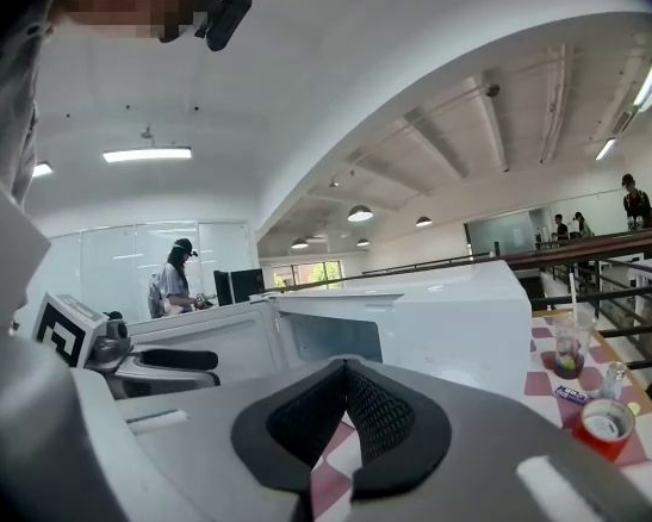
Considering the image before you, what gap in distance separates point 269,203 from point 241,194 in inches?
40.75

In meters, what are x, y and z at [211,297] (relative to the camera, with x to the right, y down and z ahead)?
(-1.961, 0.599, 2.825)

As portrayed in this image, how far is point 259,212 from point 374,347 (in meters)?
3.39

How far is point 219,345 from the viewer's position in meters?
0.34

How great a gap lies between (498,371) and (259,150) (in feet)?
12.97

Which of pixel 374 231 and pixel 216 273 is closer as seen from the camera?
pixel 216 273

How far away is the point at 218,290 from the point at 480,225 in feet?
19.85

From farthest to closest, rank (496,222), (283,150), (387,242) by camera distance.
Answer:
(387,242)
(496,222)
(283,150)

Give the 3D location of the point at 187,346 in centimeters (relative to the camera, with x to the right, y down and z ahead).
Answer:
(-28.5, 16.8, 30.3)

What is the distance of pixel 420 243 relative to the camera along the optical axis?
528.5 centimetres

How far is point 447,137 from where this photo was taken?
3.09 metres

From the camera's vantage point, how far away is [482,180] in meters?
3.89

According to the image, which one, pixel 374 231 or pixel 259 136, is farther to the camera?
pixel 374 231

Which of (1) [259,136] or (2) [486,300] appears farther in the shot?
(1) [259,136]

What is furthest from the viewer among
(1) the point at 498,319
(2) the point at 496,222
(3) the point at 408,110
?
(2) the point at 496,222

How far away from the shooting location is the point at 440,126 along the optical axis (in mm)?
2819

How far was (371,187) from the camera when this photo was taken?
4923 millimetres

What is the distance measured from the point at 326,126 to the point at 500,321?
1.98 m

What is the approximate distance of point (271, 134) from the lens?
267.0 centimetres

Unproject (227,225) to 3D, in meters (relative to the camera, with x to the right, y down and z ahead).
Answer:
(-1.878, -0.669, 3.230)

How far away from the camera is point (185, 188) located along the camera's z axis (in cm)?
280.4

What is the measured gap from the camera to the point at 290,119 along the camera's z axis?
6.950 ft

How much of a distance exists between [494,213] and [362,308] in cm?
597.0
